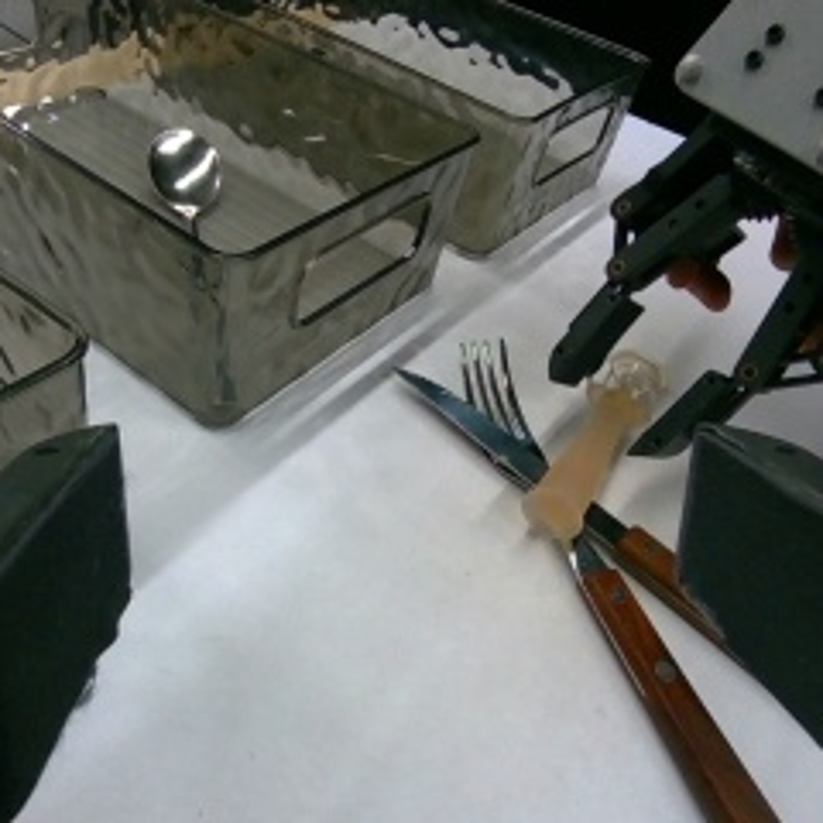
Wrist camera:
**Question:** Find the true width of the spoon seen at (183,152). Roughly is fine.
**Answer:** 36mm

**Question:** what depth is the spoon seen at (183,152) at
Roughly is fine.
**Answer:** 360mm

